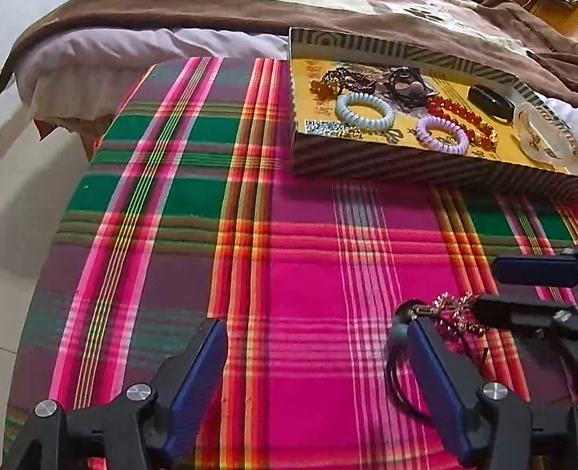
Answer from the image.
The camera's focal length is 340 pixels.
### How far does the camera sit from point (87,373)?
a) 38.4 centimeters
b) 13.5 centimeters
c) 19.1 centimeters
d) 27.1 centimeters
b) 13.5 centimeters

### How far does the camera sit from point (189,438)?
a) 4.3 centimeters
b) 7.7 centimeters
b) 7.7 centimeters

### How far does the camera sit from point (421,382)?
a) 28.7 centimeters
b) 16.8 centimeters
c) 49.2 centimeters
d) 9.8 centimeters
d) 9.8 centimeters

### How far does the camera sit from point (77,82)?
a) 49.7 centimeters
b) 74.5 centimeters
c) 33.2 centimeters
a) 49.7 centimeters

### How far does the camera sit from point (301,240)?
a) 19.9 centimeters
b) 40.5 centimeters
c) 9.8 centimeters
a) 19.9 centimeters

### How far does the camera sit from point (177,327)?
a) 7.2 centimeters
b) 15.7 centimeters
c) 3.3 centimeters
b) 15.7 centimeters

